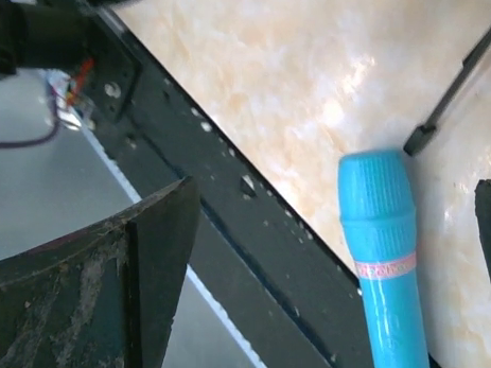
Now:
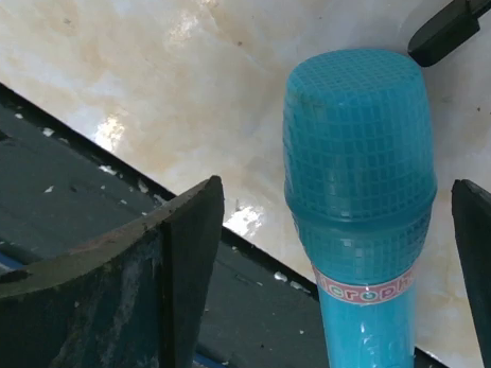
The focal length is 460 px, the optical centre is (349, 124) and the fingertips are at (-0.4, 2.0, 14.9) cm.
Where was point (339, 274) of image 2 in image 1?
[363, 256]
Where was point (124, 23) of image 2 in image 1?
[300, 142]
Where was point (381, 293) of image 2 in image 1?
[387, 271]
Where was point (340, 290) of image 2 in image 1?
[365, 268]
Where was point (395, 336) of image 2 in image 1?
[405, 313]
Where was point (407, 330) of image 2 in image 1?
[415, 309]
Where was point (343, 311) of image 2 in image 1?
[373, 285]
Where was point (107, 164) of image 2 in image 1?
[288, 211]
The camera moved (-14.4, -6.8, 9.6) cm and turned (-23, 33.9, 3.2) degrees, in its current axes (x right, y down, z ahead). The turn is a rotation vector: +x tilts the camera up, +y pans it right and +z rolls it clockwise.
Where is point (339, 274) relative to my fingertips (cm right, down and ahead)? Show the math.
Match in image 1: (363, 256)
Lens distortion: small
Corrected for the turn = (363, 256) rotated by (23, -33.9, -3.2) degrees = (64, 76)
Disparity in x = 64 - 339 = -275 px
Pixels from centre = 64 - 349 = -285 px
Depth = (focal length * move right - pixels from centre * move ahead) / disparity = (460 * (-14.4) - (-285) * 9.6) / (-275) = (-6624 - (-2736)) / (-275) = -3888 / (-275) = 14.1 cm
Right of the camera = (x - centre x) * depth / focal length = (339 - 349) * 14.1 / 460 = -0.3 cm
Down from the camera = (y - centre y) * depth / focal length = (274 - 124) * 14.1 / 460 = 4.6 cm
Offset = (right, down, depth) - fingertips = (-0.3, 4.6, 14.1) - (-0.4, 2.0, 14.9) = (0.1, 2.6, -0.8) cm
Would closing now pinch that exact spot? maybe
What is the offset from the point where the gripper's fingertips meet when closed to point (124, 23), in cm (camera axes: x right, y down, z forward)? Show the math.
Match in image 1: (300, 142)
Lens distortion: small
Corrected for the turn = (300, 142) rotated by (23, -33.9, -3.2) degrees = (-66, -68)
Disparity in x = -66 - 124 = -190 px
Pixels from centre = -66 - 349 = -415 px
Depth = (focal length * move right - pixels from centre * move ahead) / disparity = (460 * (-14.4) - (-415) * 9.6) / (-190) = (-6624 - (-3984)) / (-190) = -2640 / (-190) = 13.9 cm
Right of the camera = (x - centre x) * depth / focal length = (124 - 349) * 13.9 / 460 = -6.8 cm
Down from the camera = (y - centre y) * depth / focal length = (23 - 124) * 13.9 / 460 = -3.1 cm
Offset = (right, down, depth) - fingertips = (-6.8, -3.1, 13.9) - (-0.4, 2.0, 14.9) = (-6.4, -5.1, -1.0) cm
Would closing now pinch that exact spot? no
